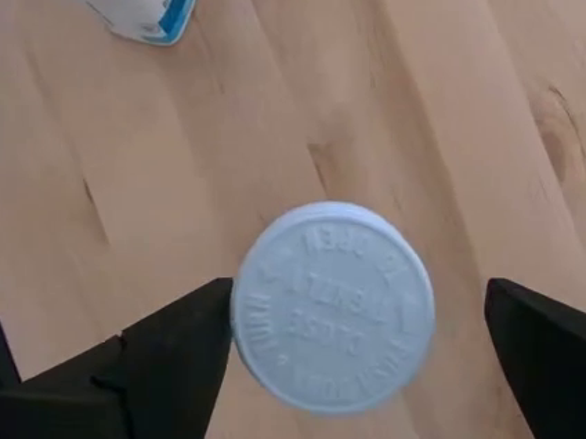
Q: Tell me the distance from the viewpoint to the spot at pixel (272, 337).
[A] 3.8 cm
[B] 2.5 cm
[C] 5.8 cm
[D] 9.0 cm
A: D
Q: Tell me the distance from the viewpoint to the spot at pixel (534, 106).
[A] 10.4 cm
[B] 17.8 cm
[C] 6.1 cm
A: B
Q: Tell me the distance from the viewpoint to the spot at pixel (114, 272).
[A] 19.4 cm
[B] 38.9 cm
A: A
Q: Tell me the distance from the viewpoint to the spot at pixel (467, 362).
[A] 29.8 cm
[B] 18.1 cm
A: B
